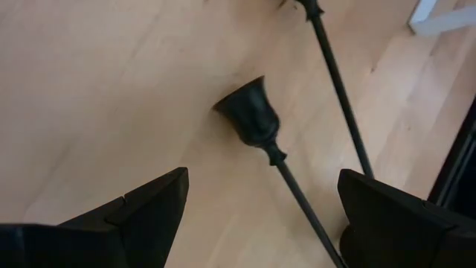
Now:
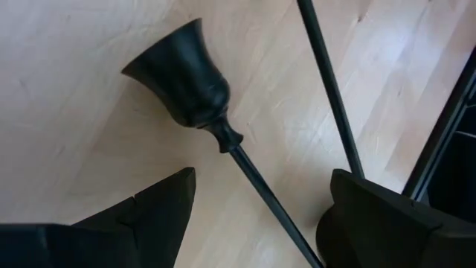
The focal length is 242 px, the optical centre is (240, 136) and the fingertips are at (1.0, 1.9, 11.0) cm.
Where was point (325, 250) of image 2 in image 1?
[347, 258]
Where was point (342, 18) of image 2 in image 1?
[359, 71]
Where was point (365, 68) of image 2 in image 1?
[378, 108]
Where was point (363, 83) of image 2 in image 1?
[377, 119]
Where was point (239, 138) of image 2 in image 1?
[284, 156]
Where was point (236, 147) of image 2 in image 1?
[281, 162]
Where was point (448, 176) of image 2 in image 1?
[464, 207]
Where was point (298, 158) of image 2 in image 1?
[324, 179]
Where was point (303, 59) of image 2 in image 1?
[328, 101]
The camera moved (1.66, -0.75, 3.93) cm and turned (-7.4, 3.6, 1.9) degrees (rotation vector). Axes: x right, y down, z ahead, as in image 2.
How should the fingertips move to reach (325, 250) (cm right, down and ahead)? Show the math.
In image 1: (347, 258)
Lens distortion: small
Without the rotation = (347, 258) rotated by (7.4, -3.6, -1.9) degrees = (327, 216)
Shift in y = 216 - 250 = -34 px
Pixels from centre = 216 - 136 = 80 px
Depth = (focal length × move down - pixels from centre × move ahead) / shift = (242 × (-0.75) - 80 × 3.93) / (-34) = (-181.5 - 314.4) / (-34) = -495.9 / (-34) = 14.6 cm
Right of the camera = (x - centre x) × depth / focal length = (325 - 240) × 14.6 / 242 = 5.1 cm
Down from the camera = (y - centre y) × depth / focal length = (250 - 136) × 14.6 / 242 = 6.9 cm
From the fingertips = (right, down, depth) - fingertips = (5.1, 6.9, 14.6) - (1.0, 1.9, 11.0) = (4.1, 5.0, 3.6) cm
Between the fingers? no
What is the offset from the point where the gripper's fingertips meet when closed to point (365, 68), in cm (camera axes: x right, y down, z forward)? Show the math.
In image 1: (378, 108)
Lens distortion: small
Without the rotation = (378, 108) rotated by (7.4, -3.6, -1.9) degrees = (360, 73)
Shift in x = 360 - 365 = -5 px, too small to triangulate
Estimated depth ≈ 16.1 cm
Right of the camera = (x - centre x) × depth / focal length = (365 - 240) × 16.1 / 242 = 8.3 cm
Down from the camera = (y - centre y) × depth / focal length = (68 - 136) × 16.1 / 242 = -4.5 cm
From the fingertips = (right, down, depth) - fingertips = (8.3, -4.5, 16.1) - (1.0, 1.9, 11.0) = (7.3, -6.4, 5.1) cm
Between the fingers? no
